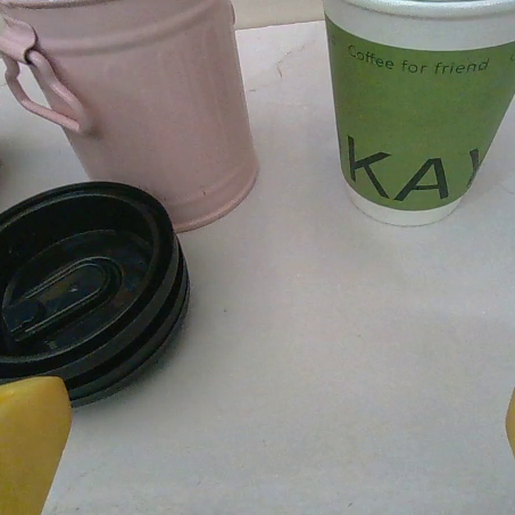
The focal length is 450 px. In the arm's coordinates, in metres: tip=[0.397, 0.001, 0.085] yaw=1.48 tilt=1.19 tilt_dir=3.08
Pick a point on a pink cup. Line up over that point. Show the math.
Pink cup: pixel (134, 65)
Going straight down, the gripper lands at: (305, 487)
Error right in the image ≈ -0.055 m
Error up in the image ≈ 0.118 m
Image right, in the arm's axes = (cos(yaw), sin(yaw)) = (cos(1.48), sin(1.48)) = (0.091, 0.996)
Image up, in the arm's axes = (-sin(yaw), cos(yaw)) = (-0.996, 0.091)
Move = error right × image right + error up × image up = -0.055 × (0.091, 0.996) + 0.118 × (-0.996, 0.091) = (-0.123, -0.044) m
Goal = tip + move = (0.397, 0.001) + (-0.123, -0.044) = (0.274, -0.043) m
Length of the move = √((-0.123)² + (-0.044)²) = 0.131 m
Already lined up (within 0.02 m)? 0.131 ≥ 0.02, so no
